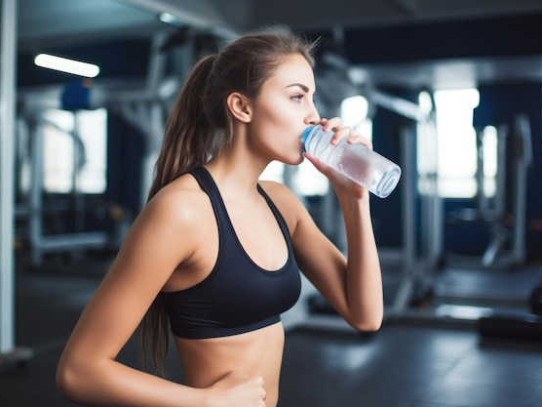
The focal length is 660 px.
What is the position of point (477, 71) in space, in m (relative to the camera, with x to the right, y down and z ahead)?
(2.01, -1.28, 6.39)

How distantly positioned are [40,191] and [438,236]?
12.7 ft

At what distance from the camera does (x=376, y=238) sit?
25.4 feet

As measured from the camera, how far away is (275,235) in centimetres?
108

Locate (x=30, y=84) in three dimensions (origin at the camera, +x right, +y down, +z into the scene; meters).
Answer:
(-1.28, -0.64, 3.54)

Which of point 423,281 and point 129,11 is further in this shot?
point 423,281

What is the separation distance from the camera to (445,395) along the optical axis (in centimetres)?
259

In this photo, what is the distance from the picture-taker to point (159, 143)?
3932mm

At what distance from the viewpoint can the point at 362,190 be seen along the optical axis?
1.04 m

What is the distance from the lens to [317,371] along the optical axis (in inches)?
118

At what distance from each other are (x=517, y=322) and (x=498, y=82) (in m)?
4.27

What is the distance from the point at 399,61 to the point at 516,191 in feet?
5.42

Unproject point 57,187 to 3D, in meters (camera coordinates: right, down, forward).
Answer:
(-1.80, -0.13, 5.56)

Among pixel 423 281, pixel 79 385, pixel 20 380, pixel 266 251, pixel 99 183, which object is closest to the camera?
pixel 79 385

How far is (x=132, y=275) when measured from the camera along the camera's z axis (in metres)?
0.85

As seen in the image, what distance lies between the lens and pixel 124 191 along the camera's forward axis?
20.8 feet

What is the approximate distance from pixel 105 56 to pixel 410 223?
2.30 m

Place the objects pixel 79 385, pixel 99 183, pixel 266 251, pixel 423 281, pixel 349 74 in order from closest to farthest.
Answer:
pixel 79 385, pixel 266 251, pixel 349 74, pixel 423 281, pixel 99 183

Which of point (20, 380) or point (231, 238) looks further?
point (20, 380)

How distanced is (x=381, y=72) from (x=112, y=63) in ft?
9.49

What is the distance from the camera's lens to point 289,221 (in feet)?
3.82

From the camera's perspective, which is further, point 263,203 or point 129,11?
point 129,11

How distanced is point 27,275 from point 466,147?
15.6ft
